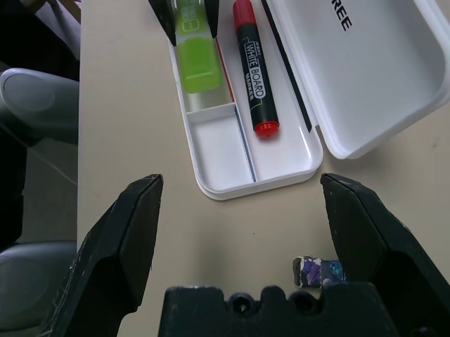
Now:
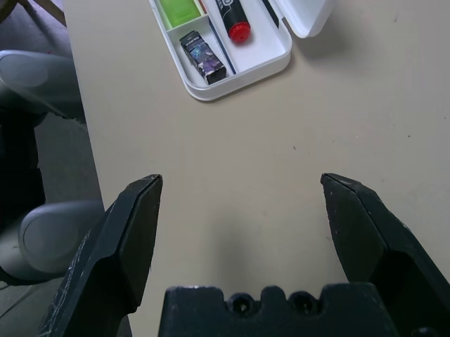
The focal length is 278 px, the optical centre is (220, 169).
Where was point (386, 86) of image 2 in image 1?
[417, 223]
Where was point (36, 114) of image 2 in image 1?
[33, 137]
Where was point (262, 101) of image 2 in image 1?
[278, 213]
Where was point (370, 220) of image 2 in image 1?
on the gripper
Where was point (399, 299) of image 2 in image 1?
on the gripper
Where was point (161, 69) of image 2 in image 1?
[173, 151]
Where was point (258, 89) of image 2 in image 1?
[276, 197]
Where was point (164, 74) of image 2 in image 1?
[176, 158]
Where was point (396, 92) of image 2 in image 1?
[428, 233]
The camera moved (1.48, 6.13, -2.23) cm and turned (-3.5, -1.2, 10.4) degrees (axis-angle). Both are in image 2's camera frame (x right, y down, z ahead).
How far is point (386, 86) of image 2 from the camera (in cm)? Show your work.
Same point in image 1: (417, 223)
Lens distortion: small
With the camera's turn undone = (417, 223) rotated by (3.5, 1.2, -10.4) degrees = (430, 169)
Parallax in y = 169 − 86 = 83 px
Pixels from centre = 169 − 169 = 0 px
Depth = (focal length × move down − pixels from centre × move ahead) ÷ parallax = (278 × 6.13 − 0 × (-2.23)) ÷ 83 = (1704.14 − 0) ÷ 83 = 1704.14 ÷ 83 = 20.5 cm
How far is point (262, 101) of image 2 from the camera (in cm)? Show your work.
Same point in image 1: (278, 213)
Lens distortion: small
With the camera's turn undone = (278, 213) rotated by (3.5, 1.2, -10.4) degrees = (289, 184)
Parallax in y = 184 − 101 = 83 px
Pixels from centre = 184 − 169 = 15 px
Depth = (focal length × move down − pixels from centre × move ahead) ÷ parallax = (278 × 6.13 − 15 × (-2.23)) ÷ 83 = (1704.14 − (-33.45)) ÷ 83 = 1737.59 ÷ 83 = 20.9 cm
